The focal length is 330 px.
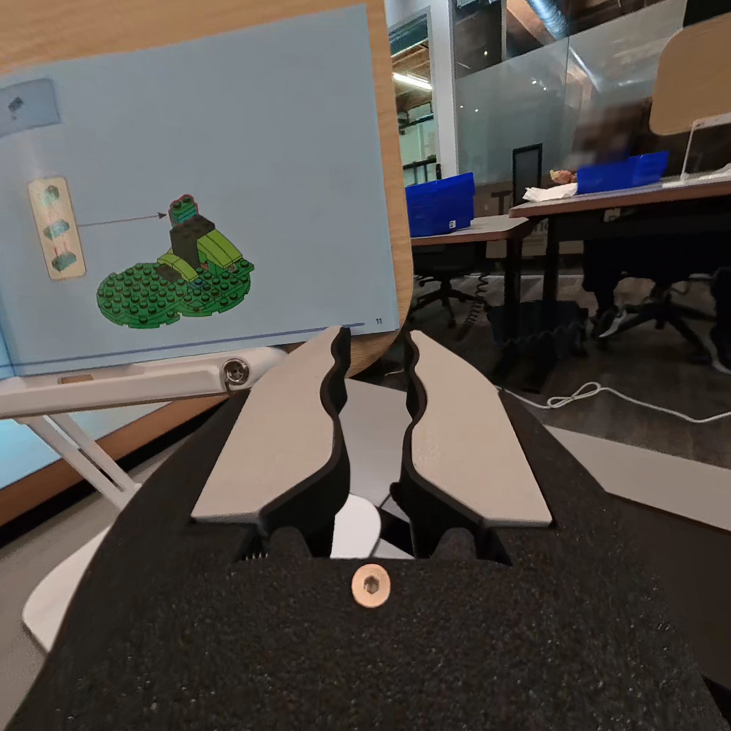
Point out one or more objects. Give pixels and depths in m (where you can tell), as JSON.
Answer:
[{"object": "floor cable", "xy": [628, 400]}, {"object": "wooden board", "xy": [195, 7], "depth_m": 0.136}, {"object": "open instruction booklet", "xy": [237, 156], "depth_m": 0.143}, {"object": "white stand", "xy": [109, 386], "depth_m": 0.145}]

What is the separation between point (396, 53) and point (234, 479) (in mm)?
4480

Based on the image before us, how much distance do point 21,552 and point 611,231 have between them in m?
1.48

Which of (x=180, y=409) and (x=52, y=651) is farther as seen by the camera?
(x=180, y=409)

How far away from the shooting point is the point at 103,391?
14.6 centimetres

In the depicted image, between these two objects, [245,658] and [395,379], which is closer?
[245,658]

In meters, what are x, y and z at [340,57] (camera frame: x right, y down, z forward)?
(-0.010, -0.124, 0.130)

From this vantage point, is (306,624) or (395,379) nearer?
(306,624)

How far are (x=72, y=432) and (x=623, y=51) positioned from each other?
373.5 cm

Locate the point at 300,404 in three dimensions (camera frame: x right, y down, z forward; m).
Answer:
(-0.017, 0.010, 0.088)

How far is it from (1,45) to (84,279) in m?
0.10

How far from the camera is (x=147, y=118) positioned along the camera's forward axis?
143 millimetres

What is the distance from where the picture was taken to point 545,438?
0.08 m

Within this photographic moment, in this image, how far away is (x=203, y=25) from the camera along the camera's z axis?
0.14m

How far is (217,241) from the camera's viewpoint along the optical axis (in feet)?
0.48

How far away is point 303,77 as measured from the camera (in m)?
0.13

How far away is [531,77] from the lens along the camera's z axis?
2.65 m

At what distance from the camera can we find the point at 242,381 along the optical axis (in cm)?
13.7
